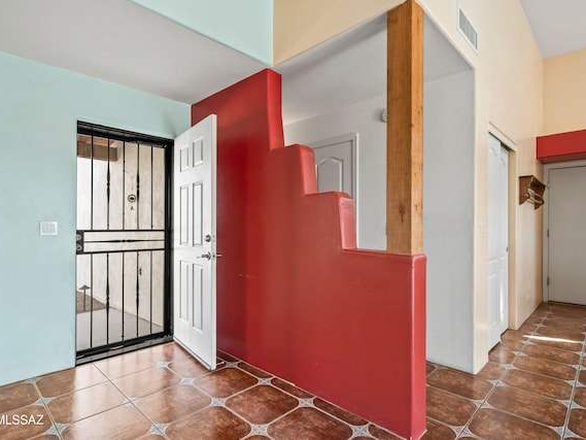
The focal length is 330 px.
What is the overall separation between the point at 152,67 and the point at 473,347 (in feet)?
11.1

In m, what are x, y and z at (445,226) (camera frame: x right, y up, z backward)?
(1.29, -0.05, -2.86)

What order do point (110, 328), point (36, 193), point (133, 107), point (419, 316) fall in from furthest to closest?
point (110, 328)
point (133, 107)
point (36, 193)
point (419, 316)

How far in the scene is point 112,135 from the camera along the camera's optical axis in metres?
3.06

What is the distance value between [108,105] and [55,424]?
95.6 inches

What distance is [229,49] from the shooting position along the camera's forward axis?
93.6 inches

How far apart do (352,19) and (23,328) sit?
3167mm

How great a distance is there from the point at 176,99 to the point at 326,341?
2.70 meters

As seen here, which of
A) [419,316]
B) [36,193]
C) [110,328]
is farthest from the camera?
[110,328]

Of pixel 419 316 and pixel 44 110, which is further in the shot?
pixel 44 110

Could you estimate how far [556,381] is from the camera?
8.48 feet

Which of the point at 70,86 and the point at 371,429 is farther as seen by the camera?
the point at 70,86

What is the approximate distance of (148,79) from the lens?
2858mm

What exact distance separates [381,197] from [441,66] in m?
1.21

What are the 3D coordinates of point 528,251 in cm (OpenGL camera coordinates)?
(312, -42, -451)

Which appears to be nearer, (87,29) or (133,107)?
(87,29)

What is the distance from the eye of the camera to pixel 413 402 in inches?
71.5

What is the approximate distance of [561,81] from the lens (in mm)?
5008

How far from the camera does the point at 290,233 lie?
2475 mm

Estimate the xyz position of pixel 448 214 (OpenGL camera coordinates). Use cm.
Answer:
(130, 4, -284)

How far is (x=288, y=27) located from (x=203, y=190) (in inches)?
55.9

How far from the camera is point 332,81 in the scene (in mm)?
2947

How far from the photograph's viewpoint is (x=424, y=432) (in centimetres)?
192
